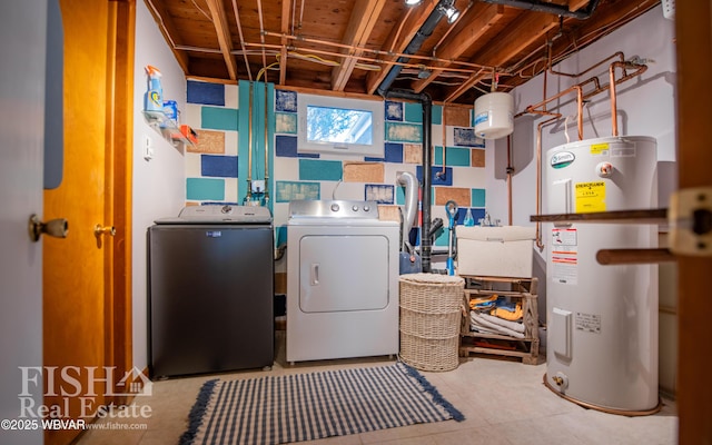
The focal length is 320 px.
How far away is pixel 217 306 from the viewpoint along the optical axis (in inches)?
78.6

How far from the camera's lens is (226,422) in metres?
1.55

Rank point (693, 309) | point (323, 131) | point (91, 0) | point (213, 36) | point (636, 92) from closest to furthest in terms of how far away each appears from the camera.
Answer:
point (693, 309) → point (91, 0) → point (636, 92) → point (213, 36) → point (323, 131)

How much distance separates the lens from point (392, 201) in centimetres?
314

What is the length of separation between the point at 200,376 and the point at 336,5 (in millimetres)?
2529

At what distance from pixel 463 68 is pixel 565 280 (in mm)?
1965

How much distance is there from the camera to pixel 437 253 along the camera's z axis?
3.19 metres

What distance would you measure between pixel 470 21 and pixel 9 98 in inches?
96.6

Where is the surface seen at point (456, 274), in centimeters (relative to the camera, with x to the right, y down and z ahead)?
(80, 41, 259)

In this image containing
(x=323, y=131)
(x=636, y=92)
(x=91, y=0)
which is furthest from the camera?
(x=323, y=131)

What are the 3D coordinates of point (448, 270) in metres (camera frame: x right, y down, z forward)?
(0.80, 0.42, 2.80)

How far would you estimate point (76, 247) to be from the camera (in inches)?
53.9

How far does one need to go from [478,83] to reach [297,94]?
176cm

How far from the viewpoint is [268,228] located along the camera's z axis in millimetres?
2096

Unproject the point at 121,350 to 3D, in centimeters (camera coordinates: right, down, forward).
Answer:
(-119, 65, 165)

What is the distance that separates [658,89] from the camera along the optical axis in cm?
191

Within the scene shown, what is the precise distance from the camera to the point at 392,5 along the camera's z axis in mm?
2117

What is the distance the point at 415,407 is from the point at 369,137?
227cm

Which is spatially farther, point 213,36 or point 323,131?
point 323,131

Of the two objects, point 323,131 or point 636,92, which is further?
point 323,131

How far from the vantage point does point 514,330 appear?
2.28m

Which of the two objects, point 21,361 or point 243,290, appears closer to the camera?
point 21,361

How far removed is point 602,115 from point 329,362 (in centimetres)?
256
